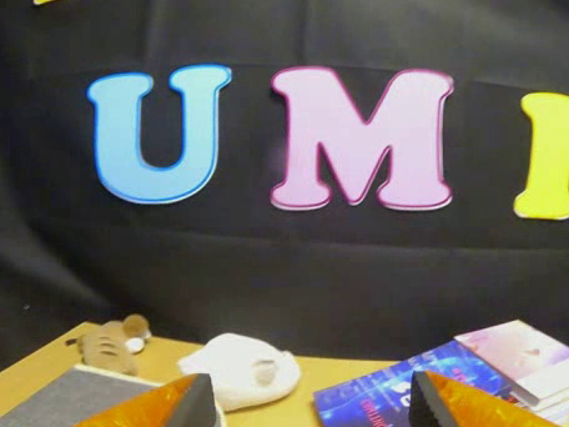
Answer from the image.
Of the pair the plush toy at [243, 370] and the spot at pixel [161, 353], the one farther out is the spot at pixel [161, 353].
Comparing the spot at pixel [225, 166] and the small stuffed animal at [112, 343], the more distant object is the spot at pixel [225, 166].
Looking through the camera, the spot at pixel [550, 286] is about 81 centimeters away.
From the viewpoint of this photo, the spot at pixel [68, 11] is 84 centimeters away.
